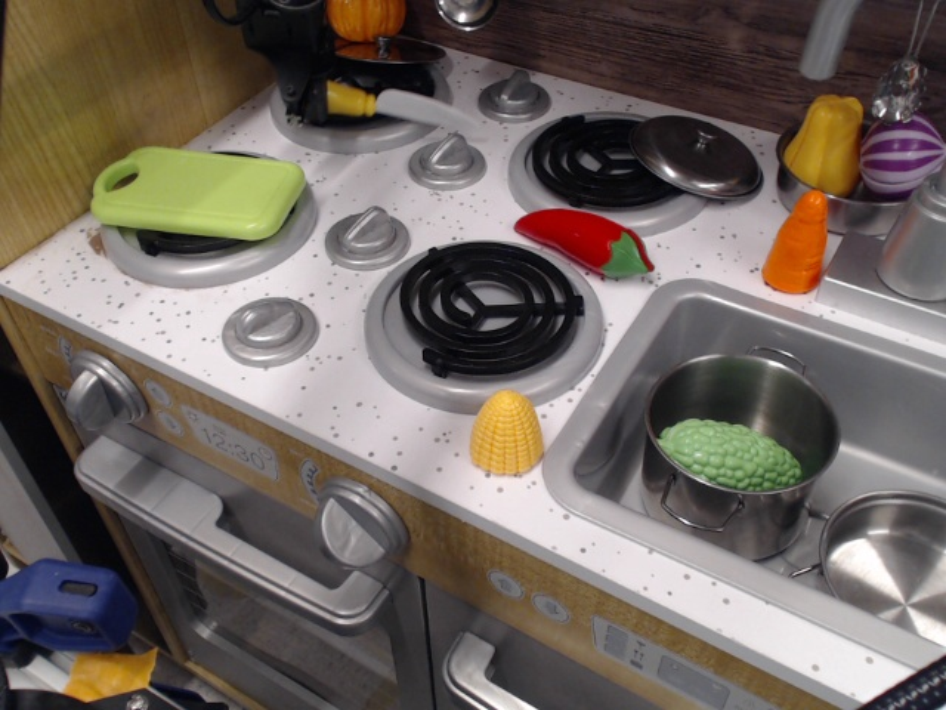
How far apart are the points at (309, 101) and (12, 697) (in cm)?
43.6
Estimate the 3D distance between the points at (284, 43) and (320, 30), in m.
0.026
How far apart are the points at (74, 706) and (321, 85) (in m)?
0.437
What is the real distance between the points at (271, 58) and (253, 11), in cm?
3.5
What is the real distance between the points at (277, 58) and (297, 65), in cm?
1.5
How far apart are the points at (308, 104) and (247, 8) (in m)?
0.076
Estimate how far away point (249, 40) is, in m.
0.576
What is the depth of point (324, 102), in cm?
61.5
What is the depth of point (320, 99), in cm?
60.2
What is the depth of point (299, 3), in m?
0.541
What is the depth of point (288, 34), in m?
0.567
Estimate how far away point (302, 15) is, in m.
0.544
